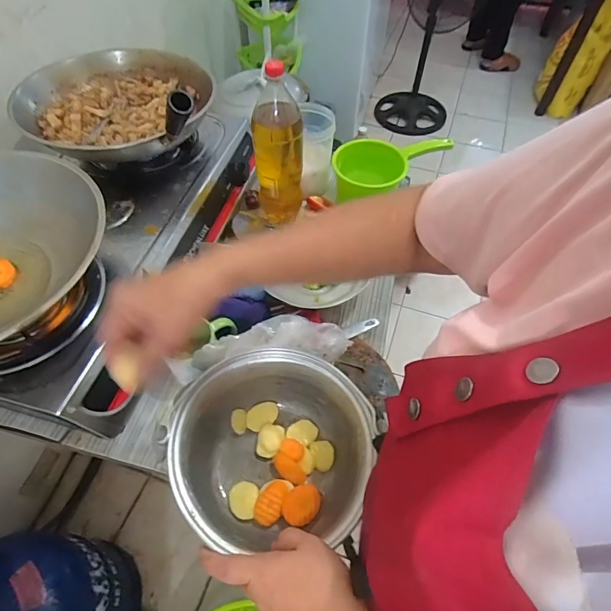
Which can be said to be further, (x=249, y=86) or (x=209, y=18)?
(x=209, y=18)

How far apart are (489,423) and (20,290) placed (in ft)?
2.09

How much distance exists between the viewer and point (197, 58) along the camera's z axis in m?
1.53

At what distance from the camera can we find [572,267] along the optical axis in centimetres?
20.5

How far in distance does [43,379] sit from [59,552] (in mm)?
506

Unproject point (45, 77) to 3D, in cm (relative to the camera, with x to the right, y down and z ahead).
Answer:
(-47.6, -41.8, 72.5)

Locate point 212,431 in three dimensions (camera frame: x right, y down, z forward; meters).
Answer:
(-0.128, 0.173, 0.543)

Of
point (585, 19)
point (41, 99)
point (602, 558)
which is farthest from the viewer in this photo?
point (585, 19)

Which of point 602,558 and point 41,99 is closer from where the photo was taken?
point 602,558

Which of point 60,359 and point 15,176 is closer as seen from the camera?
point 60,359

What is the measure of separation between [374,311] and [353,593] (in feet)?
1.59

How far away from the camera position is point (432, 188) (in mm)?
350

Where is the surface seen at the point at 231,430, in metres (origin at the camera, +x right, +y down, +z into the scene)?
(-0.102, 0.173, 0.546)

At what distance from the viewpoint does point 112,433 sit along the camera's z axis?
21.54 inches

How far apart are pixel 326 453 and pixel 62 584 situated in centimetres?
64.9

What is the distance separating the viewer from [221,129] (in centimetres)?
87.5

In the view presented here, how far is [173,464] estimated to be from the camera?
1.365ft

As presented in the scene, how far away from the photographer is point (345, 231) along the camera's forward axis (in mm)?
380

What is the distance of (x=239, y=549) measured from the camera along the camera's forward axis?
380 mm

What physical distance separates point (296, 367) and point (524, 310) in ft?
1.01

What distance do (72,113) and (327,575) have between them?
0.84 metres

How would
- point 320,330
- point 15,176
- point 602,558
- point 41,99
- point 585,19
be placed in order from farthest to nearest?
point 585,19
point 41,99
point 15,176
point 320,330
point 602,558

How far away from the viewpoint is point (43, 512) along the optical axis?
102.3 cm
